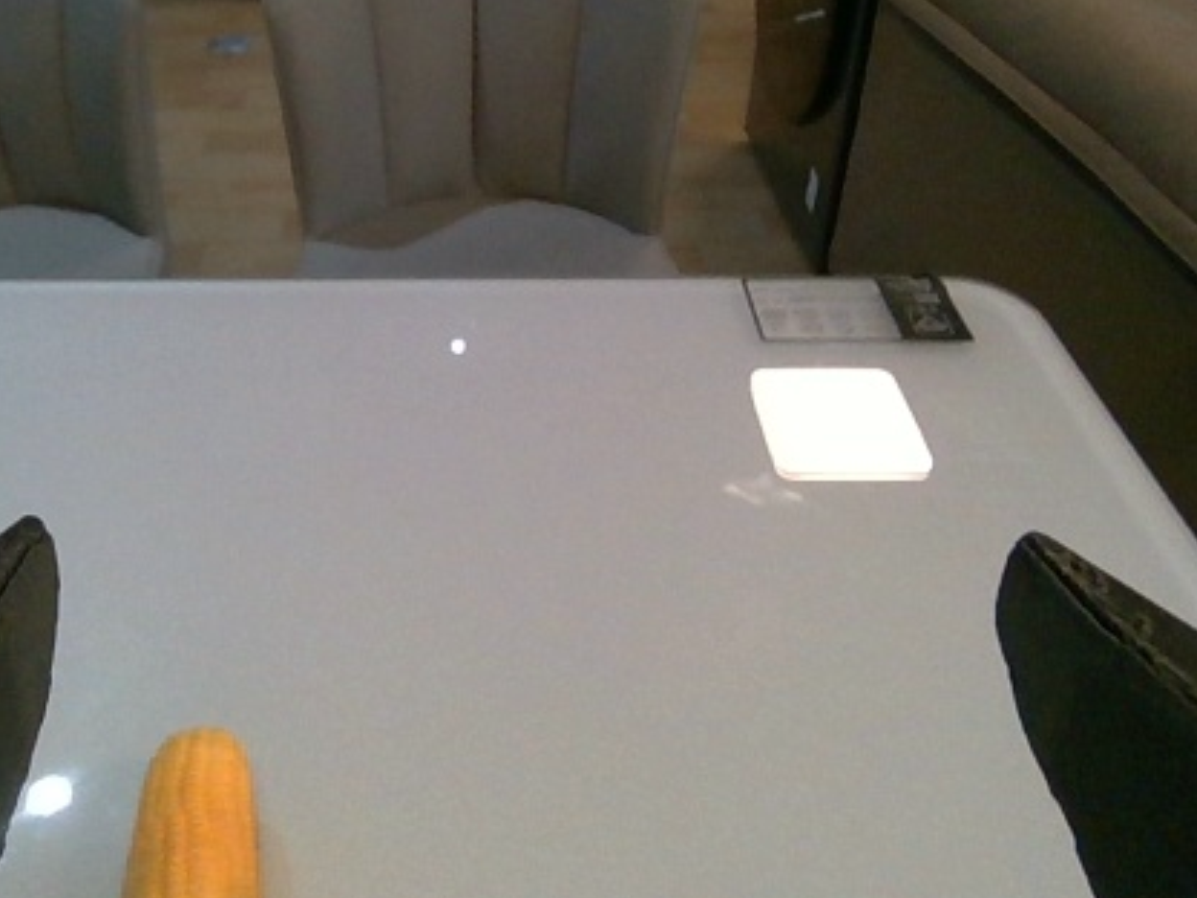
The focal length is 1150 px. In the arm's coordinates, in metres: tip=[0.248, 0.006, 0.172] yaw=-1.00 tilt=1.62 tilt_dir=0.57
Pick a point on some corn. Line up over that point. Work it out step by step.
Corn: pixel (194, 859)
Where the gripper would land: below the picture
Offset right in the picture ≈ -0.100 m
Offset up in the picture ≈ 0.182 m
Picture right, in the arm's axes = (cos(yaw), sin(yaw)) = (cos(-1.00), sin(-1.00)) = (0.540, -0.841)
Picture up, in the arm's axes = (-sin(yaw), cos(yaw)) = (0.841, 0.540)
Move = offset right × picture right + offset up × picture up = -0.100 × (0.540, -0.841) + 0.182 × (0.841, 0.540) = (0.099, 0.182) m
New position = tip + move = (0.248, 0.006) + (0.099, 0.182) = (0.347, 0.188) m
Distance to move = √(0.099² + 0.182²) = 0.207 m
Lined up already (within 0.02 m)? 0.207 ≥ 0.02, so no
